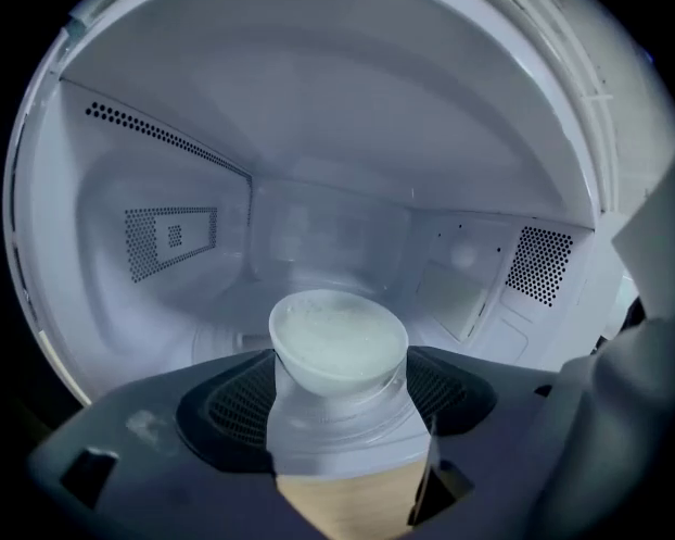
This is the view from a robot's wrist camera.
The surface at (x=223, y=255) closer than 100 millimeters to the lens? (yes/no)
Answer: no
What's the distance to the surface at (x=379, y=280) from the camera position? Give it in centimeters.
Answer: 29.4 centimeters
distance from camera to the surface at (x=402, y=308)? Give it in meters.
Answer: 0.261 meters
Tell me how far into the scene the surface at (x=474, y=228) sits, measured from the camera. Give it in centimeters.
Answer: 14.7 centimeters
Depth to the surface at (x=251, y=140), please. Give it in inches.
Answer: 4.7 inches
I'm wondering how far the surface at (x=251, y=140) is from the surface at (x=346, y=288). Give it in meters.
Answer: 0.242 meters
